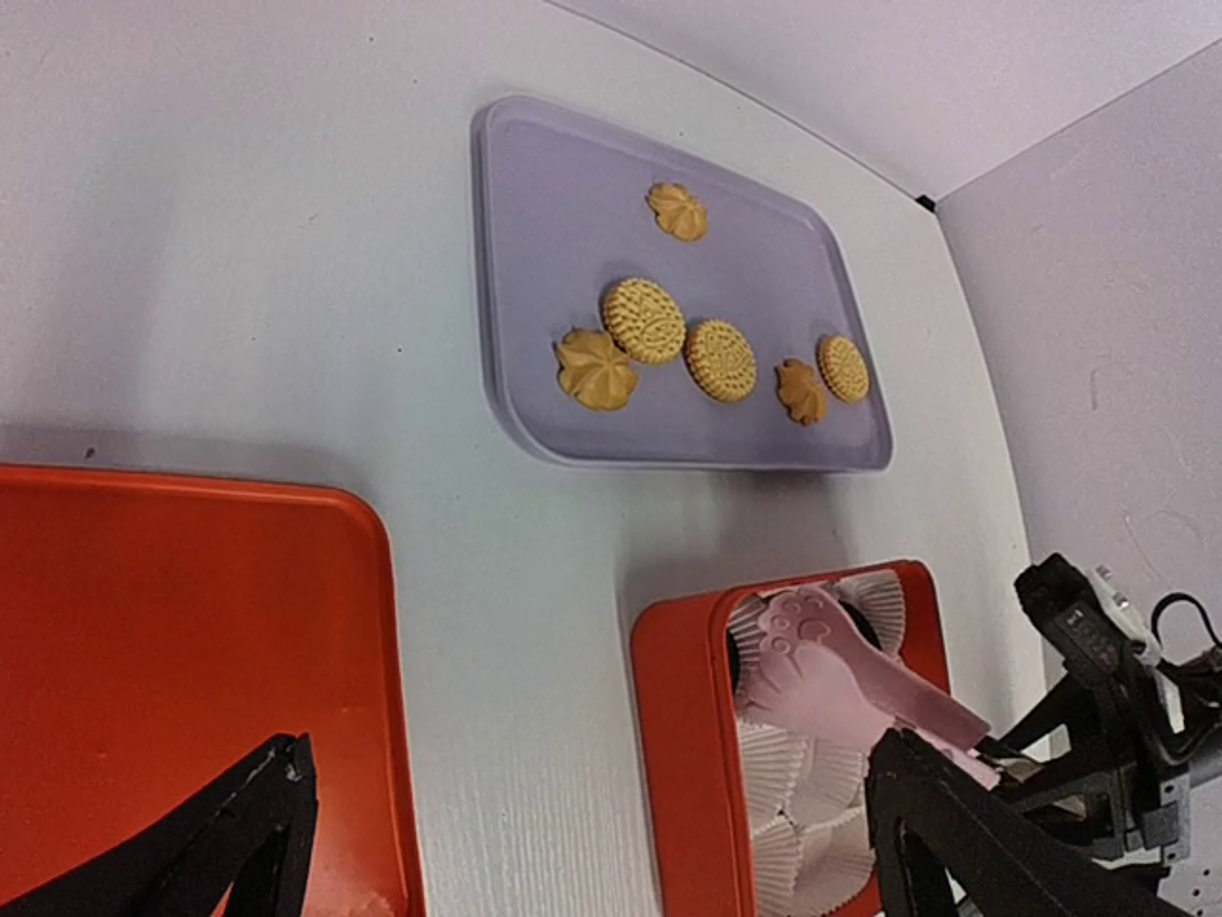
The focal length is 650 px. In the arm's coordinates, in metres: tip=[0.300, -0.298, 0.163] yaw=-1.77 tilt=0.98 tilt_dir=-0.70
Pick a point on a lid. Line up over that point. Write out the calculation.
Lid: pixel (172, 650)
Where the gripper would land: (347, 720)
Error right in the picture ≈ -0.065 m
Error up in the picture ≈ 0.018 m
Picture right, in the arm's axes = (cos(yaw), sin(yaw)) = (cos(-1.77), sin(-1.77)) = (-0.198, -0.980)
Picture up, in the arm's axes = (-sin(yaw), cos(yaw)) = (0.980, -0.198)
Move = error right × picture right + error up × picture up = -0.065 × (-0.198, -0.980) + 0.018 × (0.980, -0.198) = (0.031, 0.060) m
New position = tip + move = (0.300, -0.298) + (0.031, 0.060) = (0.331, -0.238) m
Length of the move = √(0.031² + 0.060²) = 0.068 m
Lined up to begin with (within 0.02 m)? 0.068 ≥ 0.02, so no
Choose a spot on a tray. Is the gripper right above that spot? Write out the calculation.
Tray: pixel (554, 211)
Where the gripper would land: (347, 720)
Error right in the picture ≈ 0.076 m
Error up in the picture ≈ 0.257 m
Picture right, in the arm's axes = (cos(yaw), sin(yaw)) = (cos(-1.77), sin(-1.77)) = (-0.198, -0.980)
Picture up, in the arm's axes = (-sin(yaw), cos(yaw)) = (0.980, -0.198)
Move = error right × picture right + error up × picture up = 0.076 × (-0.198, -0.980) + 0.257 × (0.980, -0.198) = (0.237, -0.125) m
New position = tip + move = (0.300, -0.298) + (0.237, -0.125) = (0.537, -0.423) m
Length of the move = √(0.237² + (-0.125)²) = 0.268 m
Lined up (within 0.02 m)? 0.268 ≥ 0.02, so no
